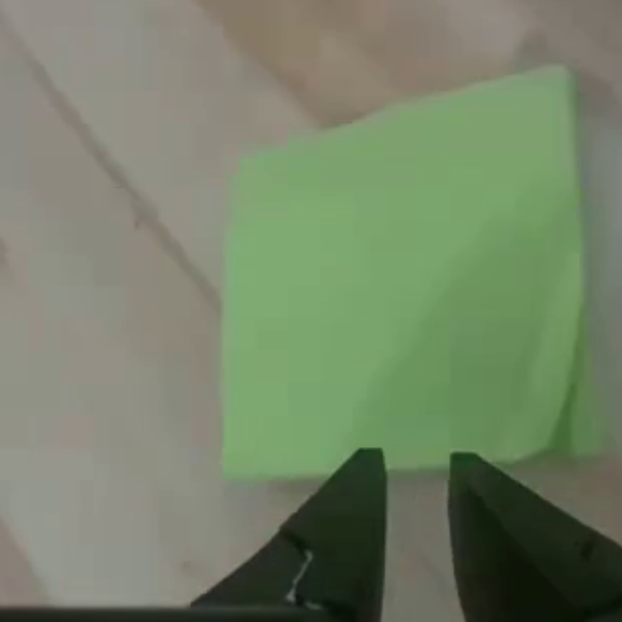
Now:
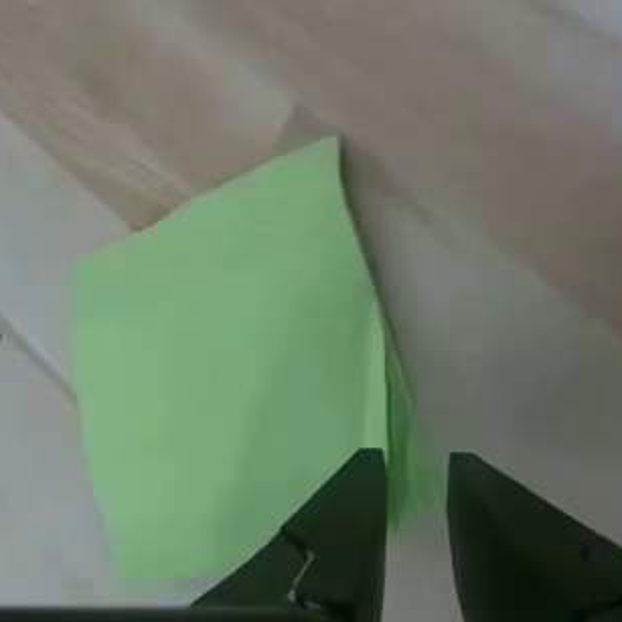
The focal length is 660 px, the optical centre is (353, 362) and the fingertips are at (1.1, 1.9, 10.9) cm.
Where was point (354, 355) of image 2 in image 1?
[547, 278]
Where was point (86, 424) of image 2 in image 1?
[222, 319]
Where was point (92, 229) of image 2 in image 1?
[276, 126]
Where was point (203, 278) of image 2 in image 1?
[396, 183]
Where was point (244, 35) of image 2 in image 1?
out of view
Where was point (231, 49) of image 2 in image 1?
out of view
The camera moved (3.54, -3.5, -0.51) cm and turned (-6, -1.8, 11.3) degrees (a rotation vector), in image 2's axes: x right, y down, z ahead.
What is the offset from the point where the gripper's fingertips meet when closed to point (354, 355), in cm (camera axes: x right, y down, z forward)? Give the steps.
Same point in image 1: (547, 278)
Lens distortion: small
With the camera's turn undone = (547, 278) rotated by (6, 1.8, -11.3) degrees = (546, 166)
Parallax in x = 546 - 354 = 192 px
Pixels from centre = 546 - 353 = 193 px
Depth = (focal length · move right - pixels from centre · move ahead) / parallax = (660 · 3.54 - 193 · (-0.51)) / 192 = (2336.4 - (-98.43)) / 192 = 2434.83 / 192 = 12.7 cm
Right of the camera = (x - centre x) · depth / focal length = (354 - 353) · 12.7 / 660 = 0.0 cm
Down from the camera = (y - centre y) · depth / focal length = (355 - 362) · 12.7 / 660 = -0.1 cm
From the fingertips = (right, down, depth) - fingertips = (0.0, -0.1, 12.7) - (1.1, 1.9, 10.9) = (-1.1, -2.0, 1.8) cm
If I closed now, would that point be between the fingertips? no
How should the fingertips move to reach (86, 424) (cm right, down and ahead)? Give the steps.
Same point in image 1: (222, 319)
Lens distortion: small
With the camera's turn undone = (222, 319) rotated by (6, 1.8, -11.3) degrees = (229, 275)
Parallax in y = 275 - 424 = -149 px
Pixels from centre = 275 - 362 = -87 px
Depth = (focal length · move down - pixels from centre · move ahead) / parallax = (660 · (-3.5) - (-87) · (-0.51)) / (-149) = (-2310 - 44.37) / (-149) = -2354.37 / (-149) = 15.8 cm
Right of the camera = (x - centre x) · depth / focal length = (86 - 353) · 15.8 / 660 = -6.4 cm
Down from the camera = (y - centre y) · depth / focal length = (424 - 362) · 15.8 / 660 = 1.5 cm
From the fingertips = (right, down, depth) - fingertips = (-6.4, 1.5, 15.8) - (1.1, 1.9, 10.9) = (-7.5, -0.4, 4.9) cm
If I closed now, would that point be between the fingertips? no
